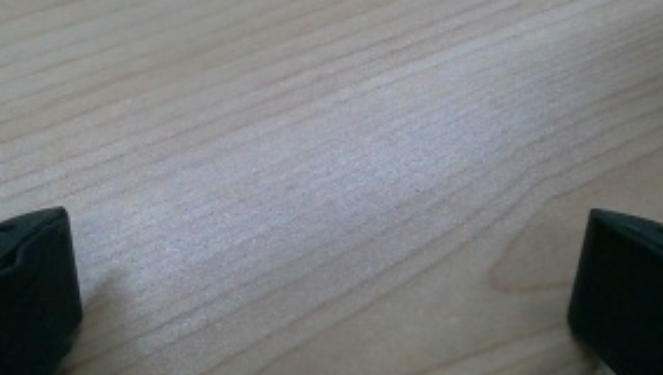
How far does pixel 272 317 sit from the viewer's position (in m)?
0.10

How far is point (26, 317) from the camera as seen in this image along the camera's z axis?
2.65 inches

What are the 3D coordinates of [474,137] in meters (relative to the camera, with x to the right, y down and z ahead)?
(0.032, -0.011, 0.120)

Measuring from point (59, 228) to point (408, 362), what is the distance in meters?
0.07

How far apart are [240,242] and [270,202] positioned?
0.01m

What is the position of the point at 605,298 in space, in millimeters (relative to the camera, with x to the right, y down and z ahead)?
(42, 17, 83)

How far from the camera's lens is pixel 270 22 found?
0.428 feet

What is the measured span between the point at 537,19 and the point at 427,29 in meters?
0.03

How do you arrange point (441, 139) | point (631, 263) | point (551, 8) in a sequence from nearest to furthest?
point (631, 263), point (441, 139), point (551, 8)

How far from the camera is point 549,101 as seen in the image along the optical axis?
12.7 centimetres

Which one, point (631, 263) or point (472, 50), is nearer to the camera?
point (631, 263)

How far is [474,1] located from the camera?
0.461 feet

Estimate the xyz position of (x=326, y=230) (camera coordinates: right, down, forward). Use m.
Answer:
(-0.001, 0.009, 0.106)

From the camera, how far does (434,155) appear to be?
4.61 inches

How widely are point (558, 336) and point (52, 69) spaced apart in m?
0.13

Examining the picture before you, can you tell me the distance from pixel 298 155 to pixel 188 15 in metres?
0.05

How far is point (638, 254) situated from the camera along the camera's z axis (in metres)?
0.08

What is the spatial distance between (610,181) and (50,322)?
11.5cm

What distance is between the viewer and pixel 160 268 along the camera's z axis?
0.10 meters

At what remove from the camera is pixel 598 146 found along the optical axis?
0.12 meters

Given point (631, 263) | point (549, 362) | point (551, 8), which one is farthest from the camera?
point (551, 8)

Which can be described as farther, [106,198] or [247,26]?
[247,26]

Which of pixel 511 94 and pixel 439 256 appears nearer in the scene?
pixel 439 256
